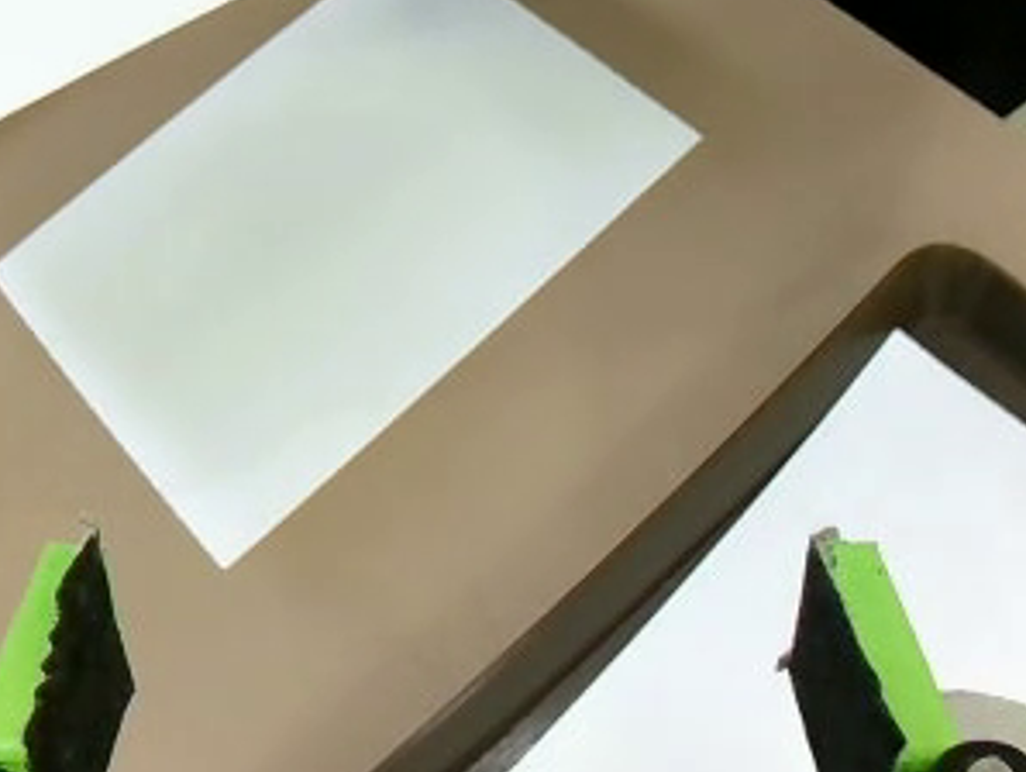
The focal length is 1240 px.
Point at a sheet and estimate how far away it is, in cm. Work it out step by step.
Position in the image: (359, 201)
Endpoints: (104, 423), (551, 28)
Apparent size = sqrt((551 - 104)^2 + (423 - 28)^2) = 597 px
Real size ≈ 29.3 cm
Distance = focal length * real size / apparent size = 1240 * 29.3 / 597 = 60.9 cm
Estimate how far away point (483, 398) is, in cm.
52.9
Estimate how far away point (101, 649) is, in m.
0.129
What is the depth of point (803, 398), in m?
0.486
